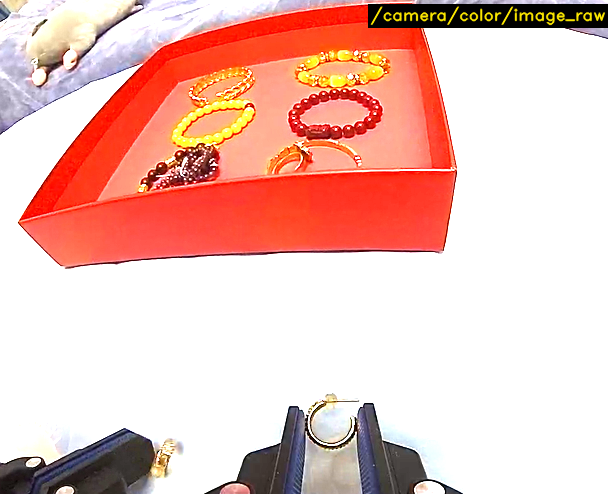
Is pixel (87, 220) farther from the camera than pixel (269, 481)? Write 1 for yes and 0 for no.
1
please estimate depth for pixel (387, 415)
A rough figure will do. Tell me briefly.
Pixel (387, 415) sits 0.13 metres from the camera.
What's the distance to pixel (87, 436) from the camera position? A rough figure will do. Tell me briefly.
Pixel (87, 436) lies at roughly 0.15 metres from the camera.
